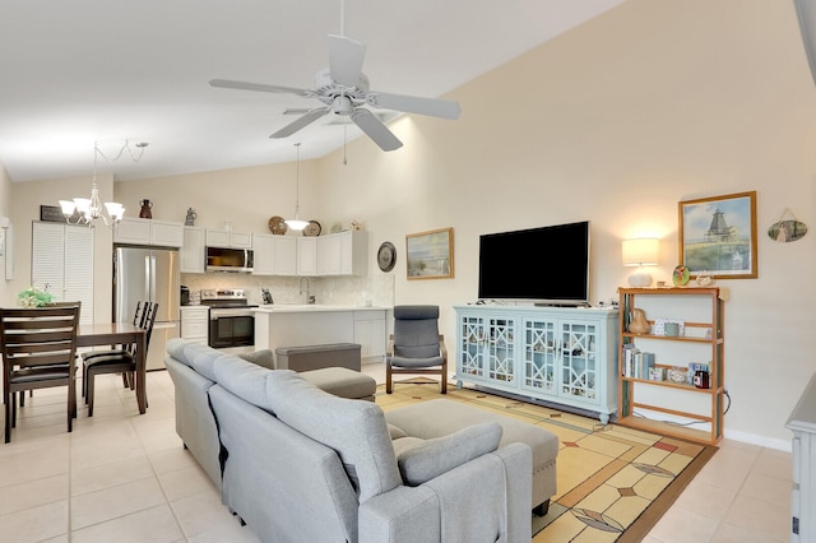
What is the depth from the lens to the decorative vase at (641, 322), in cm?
379.5
